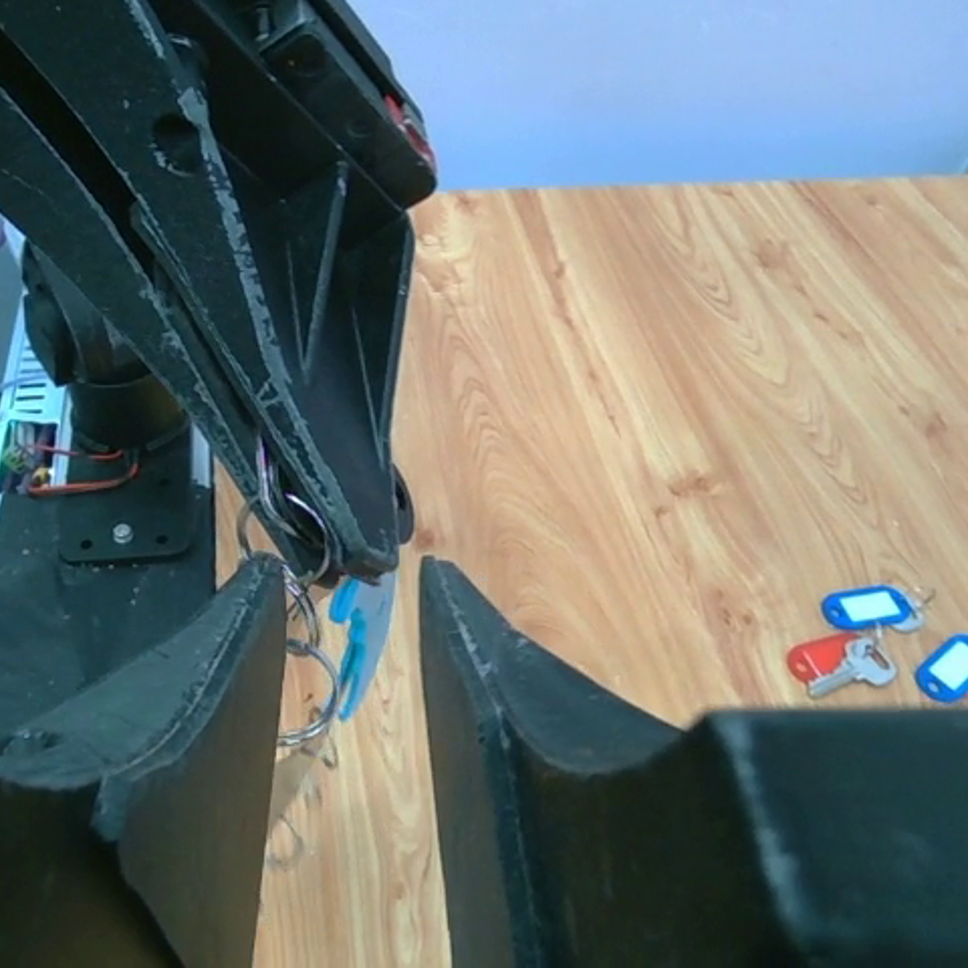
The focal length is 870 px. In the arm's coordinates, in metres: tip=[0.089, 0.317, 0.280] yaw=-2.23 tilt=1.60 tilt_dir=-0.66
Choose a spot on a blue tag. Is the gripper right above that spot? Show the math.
Blue tag: at (364, 603)
Where the gripper would land: (309, 959)
Gap right in the picture: about 0.009 m
Gap up in the picture: about 0.015 m
Picture right, in the arm's axes = (cos(yaw), sin(yaw)) = (cos(-2.23), sin(-2.23)) = (-0.612, -0.790)
Picture up, in the arm's axes = (-sin(yaw), cos(yaw)) = (0.790, -0.612)
Move = gap right * picture right + gap up * picture up = 0.009 * (-0.612, -0.790) + 0.015 * (0.790, -0.612) = (0.006, -0.016) m
New position = tip + move = (0.089, 0.317) + (0.006, -0.016) = (0.095, 0.301) m
Distance to move = sqrt(0.006^2 + (-0.016)^2) = 0.017 m
Lined up (within 0.02 m)? 0.017 < 0.02, so yes
